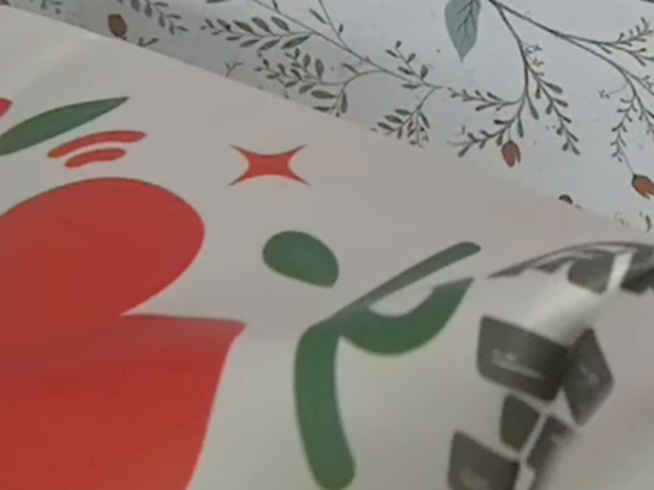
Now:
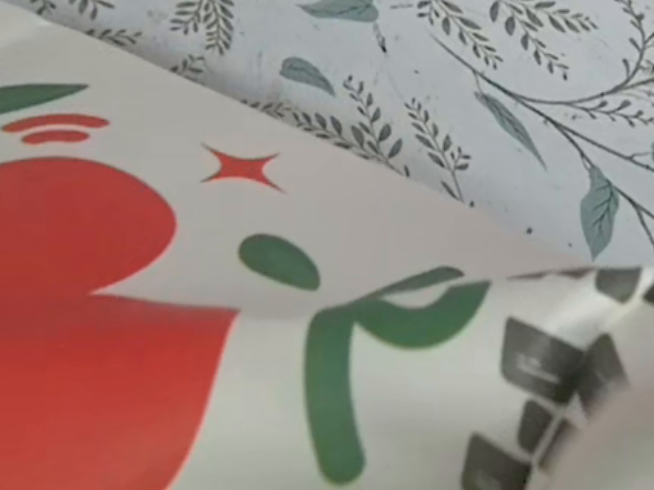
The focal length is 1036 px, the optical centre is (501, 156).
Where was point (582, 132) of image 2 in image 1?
out of view
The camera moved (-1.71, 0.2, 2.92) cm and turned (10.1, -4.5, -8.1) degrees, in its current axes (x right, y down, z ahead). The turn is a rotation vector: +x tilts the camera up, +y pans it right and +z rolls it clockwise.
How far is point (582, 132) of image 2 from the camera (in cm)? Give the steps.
In image 1: out of view, so can't triangulate
Depth by eye ≈ 42.4 cm
